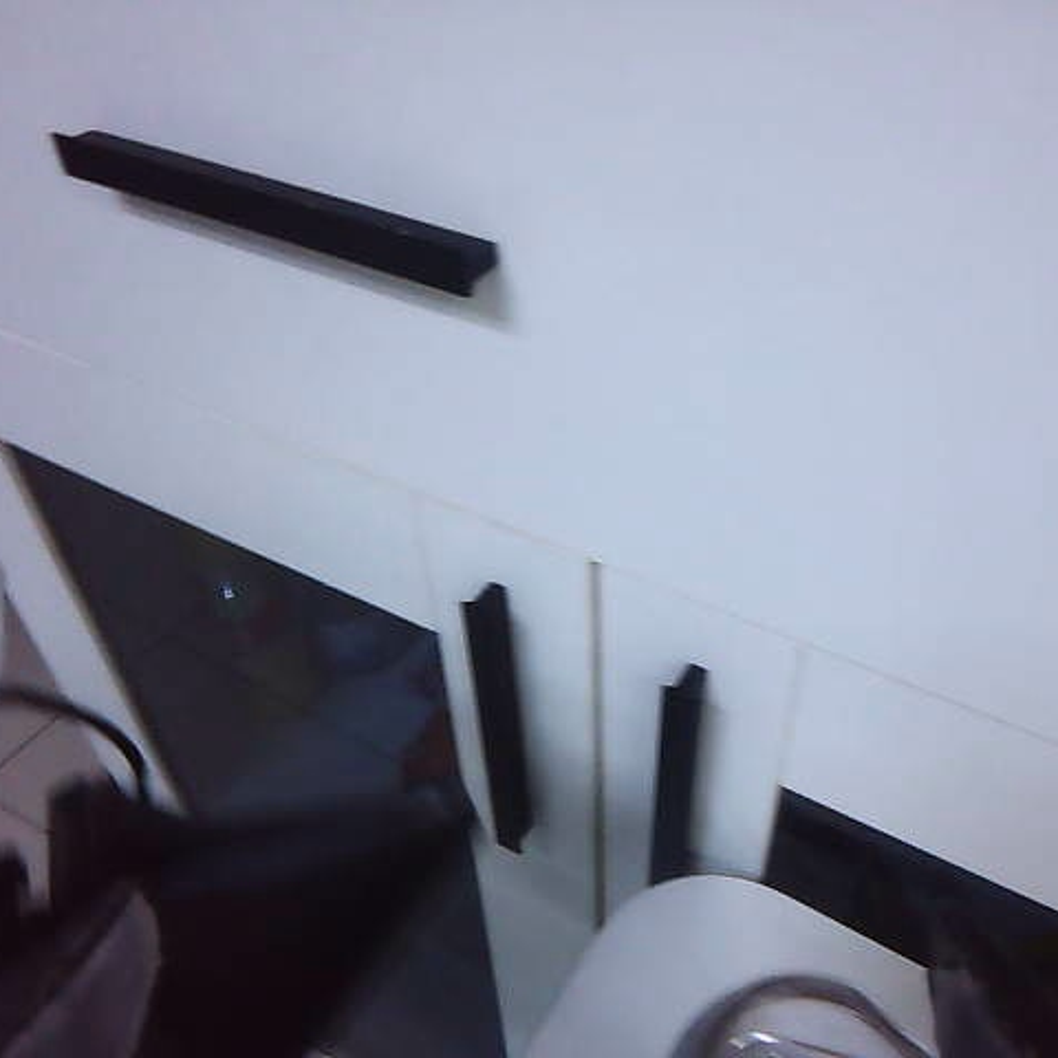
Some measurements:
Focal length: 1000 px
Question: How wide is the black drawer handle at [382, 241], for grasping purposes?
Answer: 14 mm

